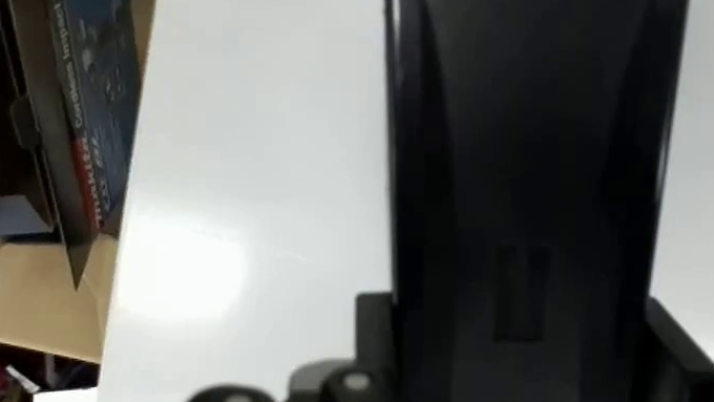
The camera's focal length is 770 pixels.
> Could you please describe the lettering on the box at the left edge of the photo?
It has pale lettering on a dark blue area, including the word "Cordless", and more lettering on a red band.
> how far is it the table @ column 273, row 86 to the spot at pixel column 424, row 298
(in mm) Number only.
124
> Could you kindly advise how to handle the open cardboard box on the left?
Gently, avoiding bending its flaps.
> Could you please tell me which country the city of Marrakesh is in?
Marrakesh is in Morocco.
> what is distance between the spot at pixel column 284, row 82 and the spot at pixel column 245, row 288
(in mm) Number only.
80
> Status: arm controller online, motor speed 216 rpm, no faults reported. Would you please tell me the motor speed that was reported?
The reported motor speed is 216 rpm.
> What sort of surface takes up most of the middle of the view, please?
A smooth, glossy white surface.
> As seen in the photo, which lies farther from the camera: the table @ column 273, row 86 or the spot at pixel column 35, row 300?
spot at pixel column 35, row 300
